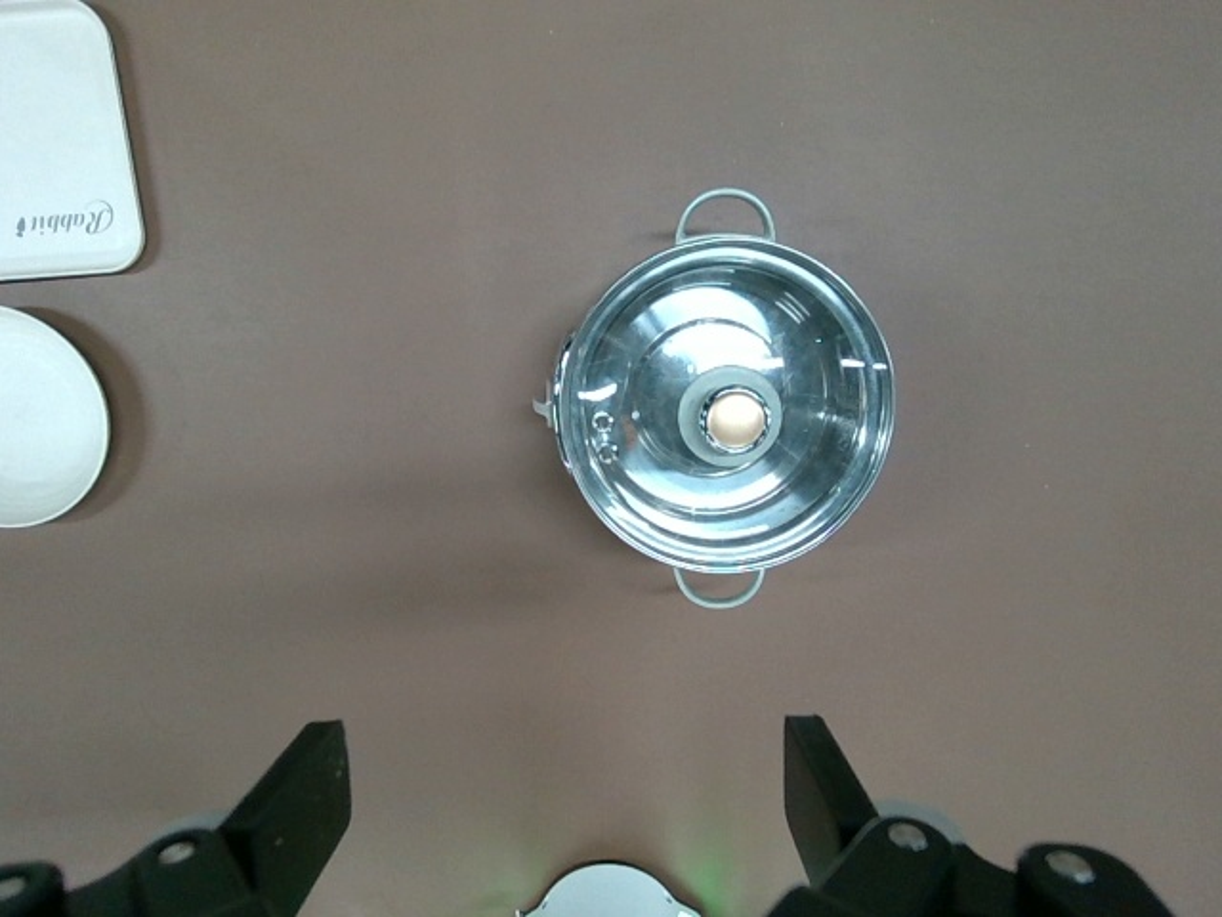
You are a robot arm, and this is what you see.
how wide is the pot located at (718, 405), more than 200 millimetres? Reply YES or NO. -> YES
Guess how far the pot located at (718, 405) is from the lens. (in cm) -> approximately 48.1 centimetres
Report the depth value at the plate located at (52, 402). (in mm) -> approximately 664 millimetres
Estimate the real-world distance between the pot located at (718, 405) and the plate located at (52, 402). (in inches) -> approximately 23.9 inches
